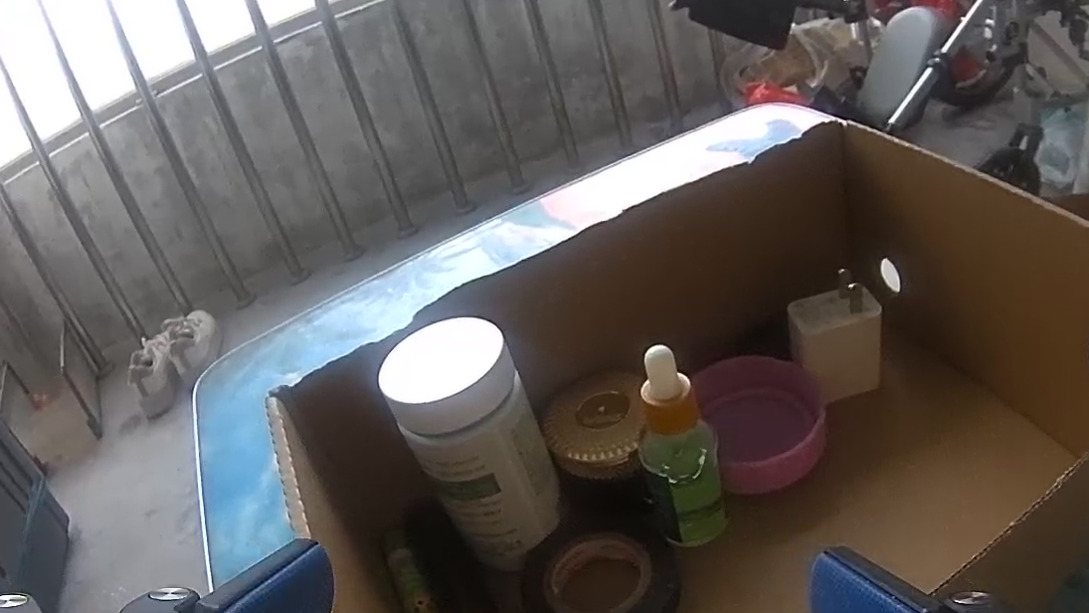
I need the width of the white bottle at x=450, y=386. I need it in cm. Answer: I'd estimate 4.7 cm.
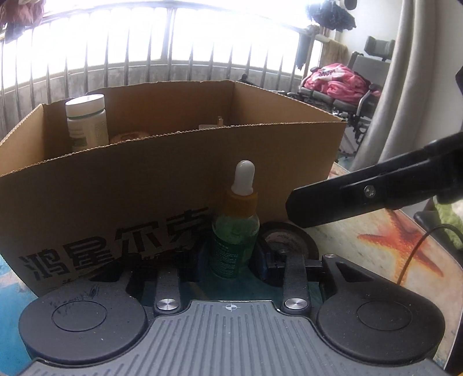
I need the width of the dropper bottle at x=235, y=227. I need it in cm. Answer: I'd estimate 2.5 cm.
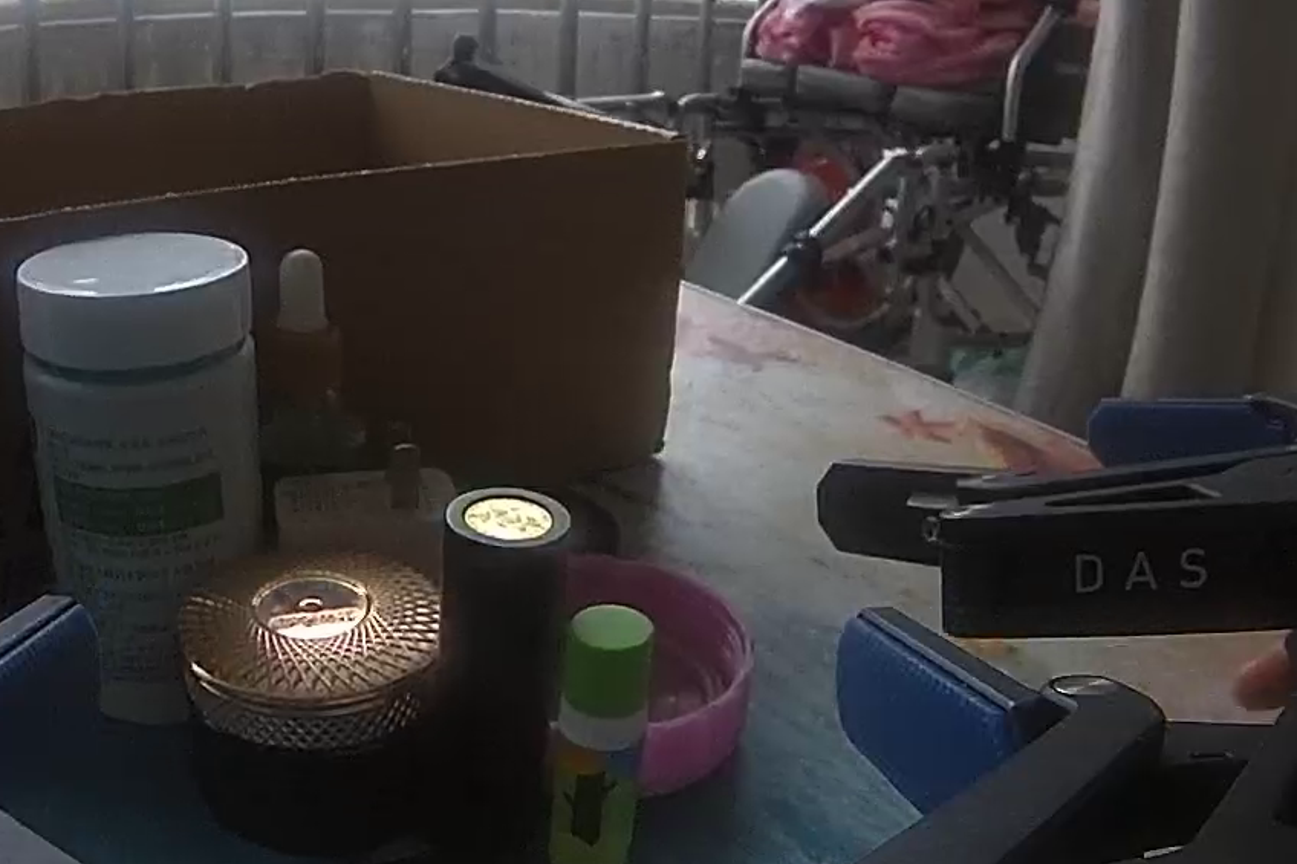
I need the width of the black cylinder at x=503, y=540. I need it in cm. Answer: I'd estimate 2.0 cm.
